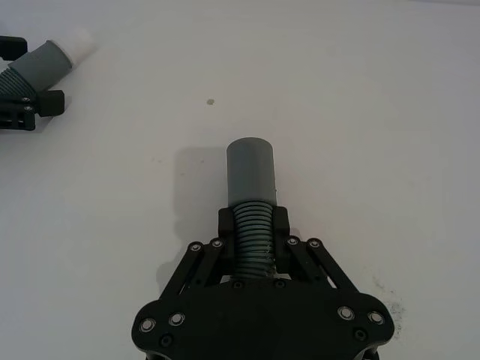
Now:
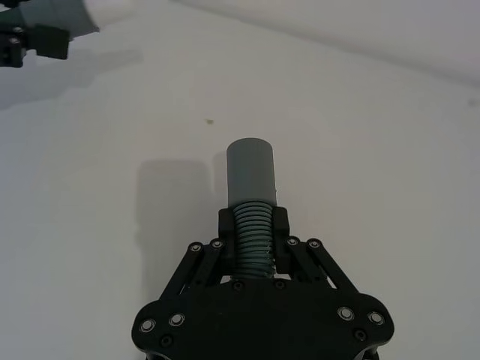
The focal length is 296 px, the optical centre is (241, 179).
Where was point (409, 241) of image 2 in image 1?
[453, 197]
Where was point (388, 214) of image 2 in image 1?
[422, 170]
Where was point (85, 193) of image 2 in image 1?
[80, 197]
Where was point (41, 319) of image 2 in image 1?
[50, 335]
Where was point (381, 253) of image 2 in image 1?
[419, 217]
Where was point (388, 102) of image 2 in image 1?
[409, 37]
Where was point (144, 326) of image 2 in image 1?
on the gripper
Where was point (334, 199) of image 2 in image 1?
[354, 162]
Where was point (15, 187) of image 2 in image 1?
[9, 201]
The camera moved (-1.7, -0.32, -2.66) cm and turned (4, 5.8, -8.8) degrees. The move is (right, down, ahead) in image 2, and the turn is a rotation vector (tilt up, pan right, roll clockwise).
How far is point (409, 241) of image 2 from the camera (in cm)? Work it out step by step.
In image 1: (453, 197)
Lens distortion: small
Corrected for the turn = (453, 197) rotated by (-4, -5.8, 8.8) degrees = (406, 244)
Disparity in x = 406 - 409 = -3 px, too small to triangulate
Estimated depth ≈ 22.1 cm
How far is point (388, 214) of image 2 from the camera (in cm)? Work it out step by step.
In image 1: (422, 170)
Lens distortion: small
Corrected for the turn = (422, 170) rotated by (-4, -5.8, 8.8) degrees = (381, 215)
Disparity in x = 381 - 388 = -7 px, too small to triangulate
Estimated depth ≈ 23.0 cm
